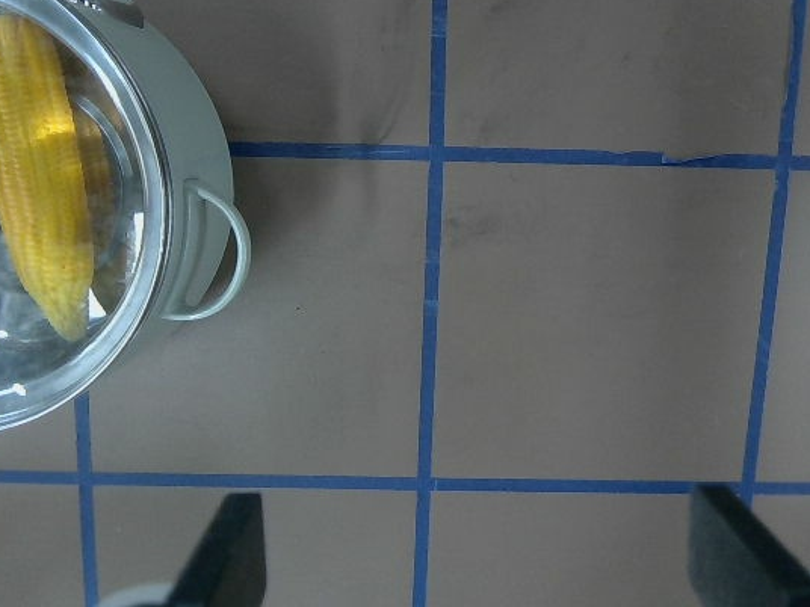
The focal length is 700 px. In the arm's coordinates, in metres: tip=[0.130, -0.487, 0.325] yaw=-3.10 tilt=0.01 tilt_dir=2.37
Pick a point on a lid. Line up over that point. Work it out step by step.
Lid: pixel (50, 200)
Spot straight below the gripper: (433, 280)
Error right in the image ≈ -0.211 m
Error up in the image ≈ 0.064 m
Image right, in the arm's axes = (cos(yaw), sin(yaw)) = (cos(-3.10), sin(-3.10)) = (-0.999, -0.042)
Image up, in the arm's axes = (-sin(yaw), cos(yaw)) = (0.042, -0.999)
Move = error right × image right + error up × image up = -0.211 × (-0.999, -0.042) + 0.064 × (0.042, -0.999) = (0.213, -0.055) m
Target = tip + move = (0.130, -0.487) + (0.213, -0.055) = (0.343, -0.542) m
Length of the move = √(0.213² + (-0.055)²) = 0.220 m
Lined up to begin with (within 0.02 m)? 0.220 ≥ 0.02, so no
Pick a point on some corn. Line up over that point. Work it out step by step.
Corn: pixel (8, 59)
Spot straight below the gripper: (433, 280)
Error right in the image ≈ -0.225 m
Error up in the image ≈ 0.138 m
Image right, in the arm's axes = (cos(yaw), sin(yaw)) = (cos(-3.10), sin(-3.10)) = (-0.999, -0.042)
Image up, in the arm's axes = (-sin(yaw), cos(yaw)) = (0.042, -0.999)
Move = error right × image right + error up × image up = -0.225 × (-0.999, -0.042) + 0.138 × (0.042, -0.999) = (0.231, -0.128) m
Target = tip + move = (0.130, -0.487) + (0.231, -0.128) = (0.361, -0.615) m
Length of the move = √(0.231² + (-0.128)²) = 0.264 m
Lined up to begin with (within 0.02 m)? 0.264 ≥ 0.02, so no
